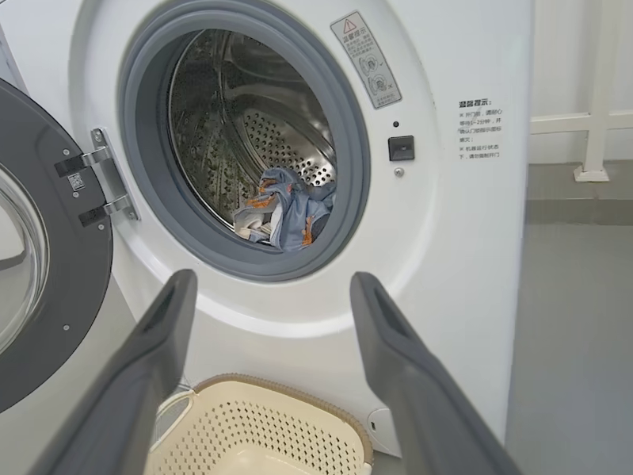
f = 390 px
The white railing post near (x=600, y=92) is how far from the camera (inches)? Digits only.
37.0
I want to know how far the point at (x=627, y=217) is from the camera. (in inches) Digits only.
38.6
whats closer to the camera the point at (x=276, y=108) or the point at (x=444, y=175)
point at (x=444, y=175)
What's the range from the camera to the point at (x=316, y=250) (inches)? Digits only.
17.5
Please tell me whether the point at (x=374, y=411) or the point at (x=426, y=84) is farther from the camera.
point at (x=374, y=411)
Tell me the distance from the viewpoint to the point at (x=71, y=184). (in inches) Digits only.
17.7
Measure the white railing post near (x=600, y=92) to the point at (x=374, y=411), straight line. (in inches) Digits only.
35.6
